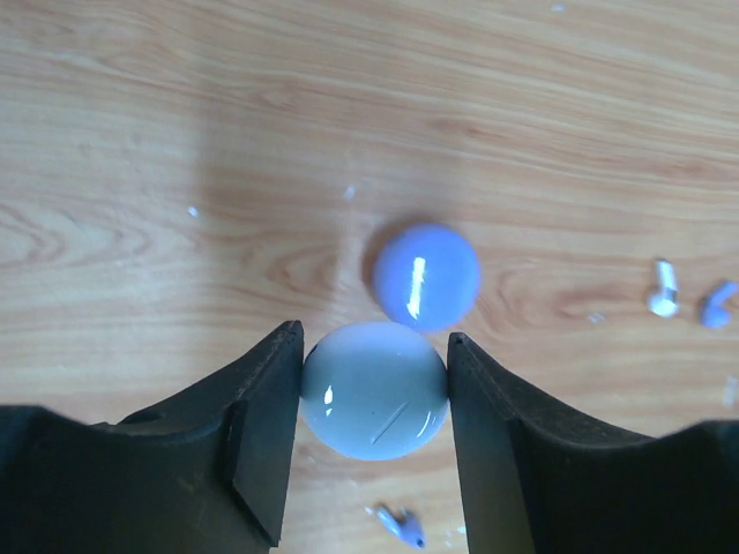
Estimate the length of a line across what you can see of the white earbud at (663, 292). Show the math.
Real size ~ 3.4 cm
Endpoints: (663, 260), (663, 316)
Apparent size = 316 - 260 = 56 px
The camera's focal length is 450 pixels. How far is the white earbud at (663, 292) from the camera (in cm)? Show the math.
Distance from the camera = focal length * real size / apparent size = 450 * 3.4 / 56 = 27.3 cm
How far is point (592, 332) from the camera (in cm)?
26.5
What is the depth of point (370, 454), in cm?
14.0
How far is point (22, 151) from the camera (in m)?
0.156
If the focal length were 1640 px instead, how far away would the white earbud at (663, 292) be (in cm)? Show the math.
Distance from the camera = focal length * real size / apparent size = 1640 * 3.4 / 56 = 99.6 cm
